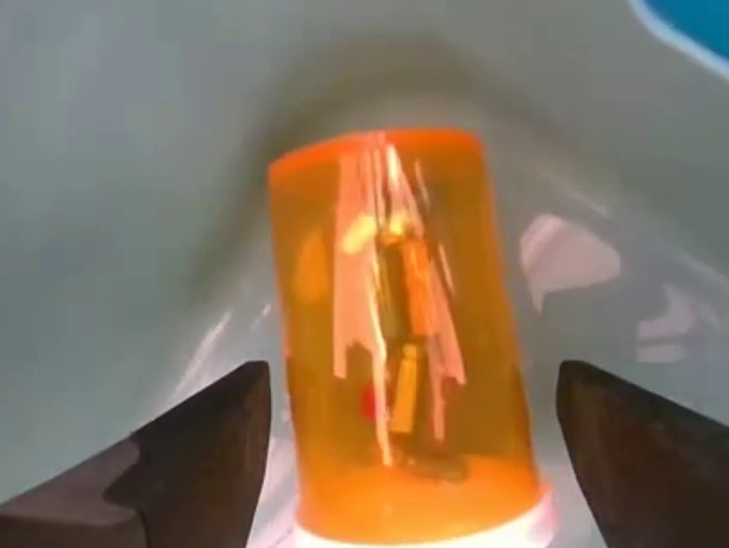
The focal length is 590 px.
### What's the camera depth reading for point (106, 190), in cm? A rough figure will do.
about 7 cm

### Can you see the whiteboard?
no

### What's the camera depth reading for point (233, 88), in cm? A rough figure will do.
about 8 cm

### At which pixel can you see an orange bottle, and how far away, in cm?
(402, 348), 9 cm

